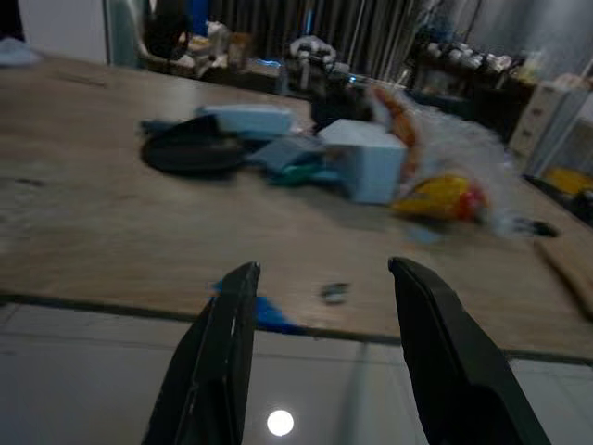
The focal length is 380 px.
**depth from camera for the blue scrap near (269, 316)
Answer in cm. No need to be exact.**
23 cm

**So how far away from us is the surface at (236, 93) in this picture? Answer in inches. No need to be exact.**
30 in

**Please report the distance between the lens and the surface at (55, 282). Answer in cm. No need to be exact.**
23 cm

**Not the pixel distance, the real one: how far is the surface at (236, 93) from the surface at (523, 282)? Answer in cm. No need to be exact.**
61 cm

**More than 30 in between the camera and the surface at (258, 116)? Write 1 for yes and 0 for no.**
0

